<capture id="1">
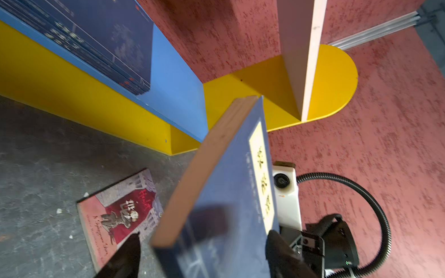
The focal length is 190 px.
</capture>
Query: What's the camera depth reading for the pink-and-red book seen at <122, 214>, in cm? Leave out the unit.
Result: 38.3
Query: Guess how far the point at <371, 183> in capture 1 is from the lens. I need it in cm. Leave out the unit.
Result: 77.2
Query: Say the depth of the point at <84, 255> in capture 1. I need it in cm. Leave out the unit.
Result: 29.9
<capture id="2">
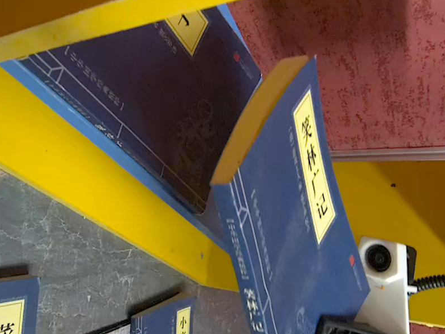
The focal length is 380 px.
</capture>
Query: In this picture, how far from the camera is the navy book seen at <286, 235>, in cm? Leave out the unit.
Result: 21.9
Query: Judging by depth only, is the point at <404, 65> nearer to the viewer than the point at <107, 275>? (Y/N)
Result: N.
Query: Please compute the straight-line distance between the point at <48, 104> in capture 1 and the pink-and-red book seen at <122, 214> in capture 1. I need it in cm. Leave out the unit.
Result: 23.6
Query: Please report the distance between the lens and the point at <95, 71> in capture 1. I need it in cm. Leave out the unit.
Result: 22.2
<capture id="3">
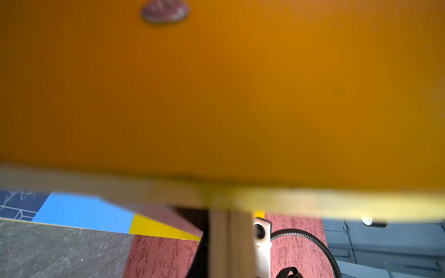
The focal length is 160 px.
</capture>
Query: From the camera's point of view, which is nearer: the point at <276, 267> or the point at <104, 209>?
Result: point at <104, 209>
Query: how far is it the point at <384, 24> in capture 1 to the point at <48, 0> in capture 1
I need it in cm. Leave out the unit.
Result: 110.4
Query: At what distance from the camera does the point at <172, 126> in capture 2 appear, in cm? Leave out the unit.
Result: 26.1
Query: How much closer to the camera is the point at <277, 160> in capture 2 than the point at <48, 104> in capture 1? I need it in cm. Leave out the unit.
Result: 7.3
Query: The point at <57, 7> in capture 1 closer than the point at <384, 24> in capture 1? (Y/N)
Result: Y.
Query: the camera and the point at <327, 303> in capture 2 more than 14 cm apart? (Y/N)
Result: Y.
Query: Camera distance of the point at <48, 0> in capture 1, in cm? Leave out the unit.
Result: 15.4
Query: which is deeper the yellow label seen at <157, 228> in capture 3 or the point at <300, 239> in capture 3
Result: point at <300, 239> in capture 3
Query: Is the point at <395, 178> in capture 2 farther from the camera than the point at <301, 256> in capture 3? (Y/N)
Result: N.
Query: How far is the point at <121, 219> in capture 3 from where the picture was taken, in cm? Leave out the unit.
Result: 41.7
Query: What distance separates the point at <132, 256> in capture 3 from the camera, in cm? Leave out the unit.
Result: 75.7
